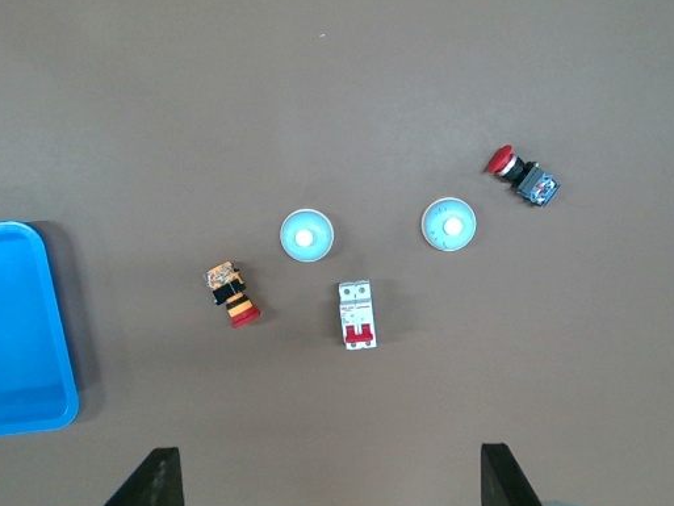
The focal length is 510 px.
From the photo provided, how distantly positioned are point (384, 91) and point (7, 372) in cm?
59.5

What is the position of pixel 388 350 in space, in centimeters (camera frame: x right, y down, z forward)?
(6.5, 12.3, 63.8)

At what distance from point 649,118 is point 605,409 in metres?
0.364

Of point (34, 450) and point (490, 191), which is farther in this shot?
point (34, 450)

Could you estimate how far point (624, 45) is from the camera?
1.870 ft

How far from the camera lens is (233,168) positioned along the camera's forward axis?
0.621 metres

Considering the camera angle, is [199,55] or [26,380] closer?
[199,55]

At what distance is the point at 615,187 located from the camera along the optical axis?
0.592 metres

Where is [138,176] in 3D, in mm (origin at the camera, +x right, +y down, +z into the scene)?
(-239, -92, 630)

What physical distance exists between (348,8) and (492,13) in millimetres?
164

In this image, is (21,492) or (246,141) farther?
(21,492)

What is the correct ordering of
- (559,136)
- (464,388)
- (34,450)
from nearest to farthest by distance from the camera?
(559,136), (464,388), (34,450)

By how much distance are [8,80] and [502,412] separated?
72.8 cm

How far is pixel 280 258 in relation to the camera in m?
0.632

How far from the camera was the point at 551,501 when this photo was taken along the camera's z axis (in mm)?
651

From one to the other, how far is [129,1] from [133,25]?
26 mm

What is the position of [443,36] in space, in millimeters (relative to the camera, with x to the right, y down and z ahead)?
(123, -249, 583)

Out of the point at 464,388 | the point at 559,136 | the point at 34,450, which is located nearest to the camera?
the point at 559,136

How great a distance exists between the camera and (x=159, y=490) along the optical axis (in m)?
0.134

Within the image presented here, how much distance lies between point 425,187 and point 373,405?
28.4 centimetres

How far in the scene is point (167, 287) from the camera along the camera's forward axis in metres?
0.646

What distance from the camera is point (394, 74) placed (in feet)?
1.947

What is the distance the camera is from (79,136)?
2.061 feet
